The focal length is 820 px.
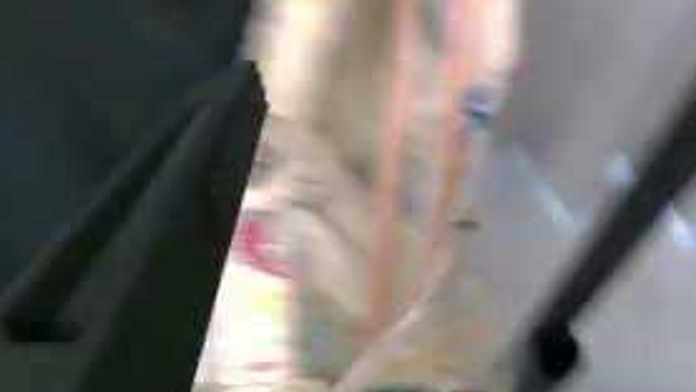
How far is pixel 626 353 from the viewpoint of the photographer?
1170 mm

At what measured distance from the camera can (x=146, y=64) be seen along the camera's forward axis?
1.459ft

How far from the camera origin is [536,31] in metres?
1.02

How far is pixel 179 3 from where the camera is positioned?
1.441 ft

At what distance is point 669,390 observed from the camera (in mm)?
1145

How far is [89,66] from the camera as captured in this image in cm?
41.8

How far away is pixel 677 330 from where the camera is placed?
46.77 inches

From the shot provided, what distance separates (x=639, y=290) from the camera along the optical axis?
3.971ft
